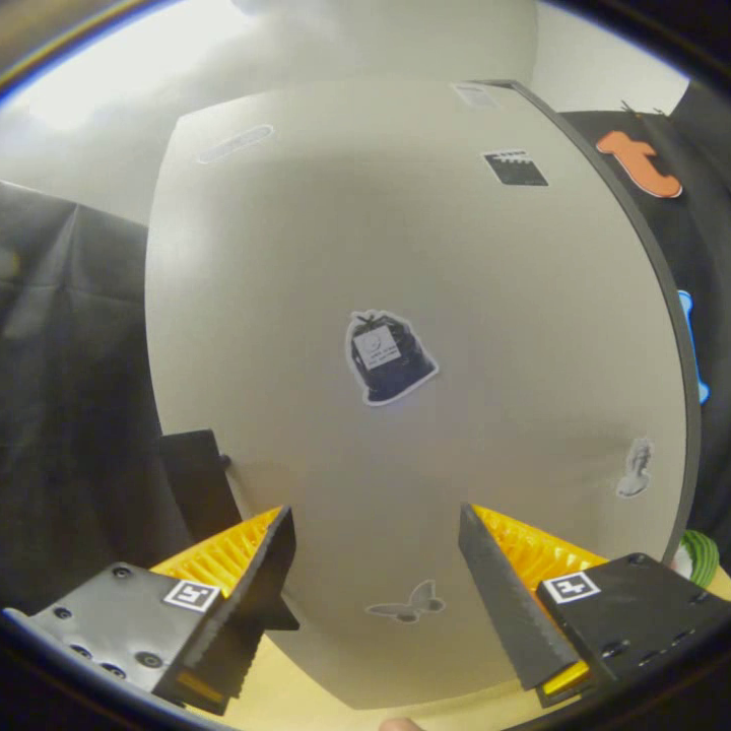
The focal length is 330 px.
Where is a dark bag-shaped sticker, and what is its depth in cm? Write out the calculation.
Pixel: (391, 361)
Edge pixels: (350, 365), (419, 339)
Apparent size = sqrt((419 - 350)**2 + (365 - 339)**2) = 74 px
Real size ~ 4.3 cm
Distance from the camera = focal length * real size / apparent size = 330 * 4.3 / 74 = 19.2 cm
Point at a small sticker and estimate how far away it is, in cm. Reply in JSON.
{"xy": [571, 587], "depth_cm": 6.3}
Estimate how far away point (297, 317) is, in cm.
19.8
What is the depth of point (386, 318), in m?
0.192
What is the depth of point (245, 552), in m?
0.102
